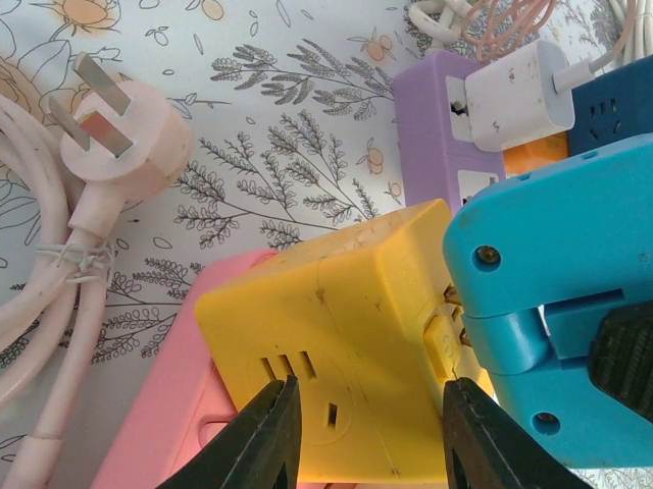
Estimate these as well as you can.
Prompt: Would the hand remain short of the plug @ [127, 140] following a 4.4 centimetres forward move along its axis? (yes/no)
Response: Yes

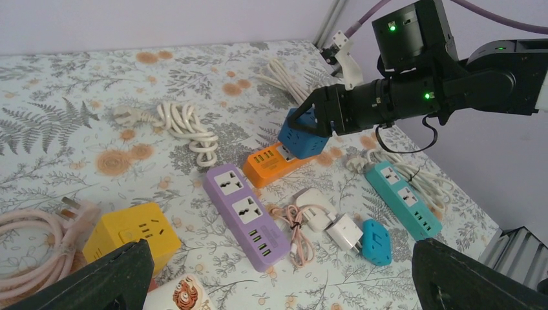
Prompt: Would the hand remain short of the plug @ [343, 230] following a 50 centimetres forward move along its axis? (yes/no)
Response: No

